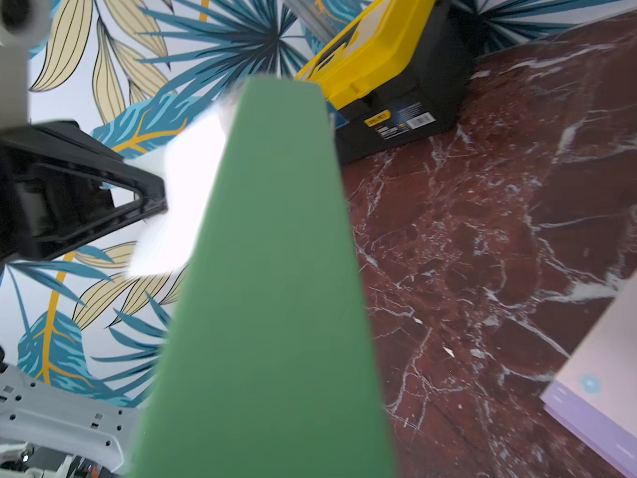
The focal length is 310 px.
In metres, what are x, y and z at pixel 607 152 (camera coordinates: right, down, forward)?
(0.272, -0.077, 0.318)

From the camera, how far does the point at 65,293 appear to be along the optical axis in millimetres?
622

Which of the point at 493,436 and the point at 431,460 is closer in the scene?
the point at 493,436

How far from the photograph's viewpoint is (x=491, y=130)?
0.437 meters

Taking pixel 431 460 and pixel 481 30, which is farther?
pixel 481 30

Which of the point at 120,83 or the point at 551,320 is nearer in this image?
the point at 551,320

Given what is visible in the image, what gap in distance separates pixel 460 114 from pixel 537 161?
0.170 meters

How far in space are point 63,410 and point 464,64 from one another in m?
0.725

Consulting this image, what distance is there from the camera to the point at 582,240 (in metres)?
0.299

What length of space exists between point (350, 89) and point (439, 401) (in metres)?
0.399

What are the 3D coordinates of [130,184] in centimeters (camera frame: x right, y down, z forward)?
(-10.2, -2.8, 16.1)

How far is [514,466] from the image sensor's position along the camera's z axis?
26.1 cm

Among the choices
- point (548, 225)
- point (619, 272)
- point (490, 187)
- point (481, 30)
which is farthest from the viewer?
point (481, 30)

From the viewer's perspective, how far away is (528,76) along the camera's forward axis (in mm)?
436

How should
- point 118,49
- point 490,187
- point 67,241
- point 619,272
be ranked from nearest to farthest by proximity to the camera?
point 67,241
point 619,272
point 490,187
point 118,49

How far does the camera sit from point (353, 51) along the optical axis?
0.464 meters

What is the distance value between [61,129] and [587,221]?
41.9 centimetres

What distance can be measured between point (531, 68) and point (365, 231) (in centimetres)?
30.6

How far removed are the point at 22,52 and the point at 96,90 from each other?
1.722 ft

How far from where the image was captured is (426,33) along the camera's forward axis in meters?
0.437

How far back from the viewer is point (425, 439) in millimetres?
312

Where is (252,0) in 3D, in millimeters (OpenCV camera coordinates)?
(-146, -489, 655)

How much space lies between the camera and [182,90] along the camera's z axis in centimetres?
62.8
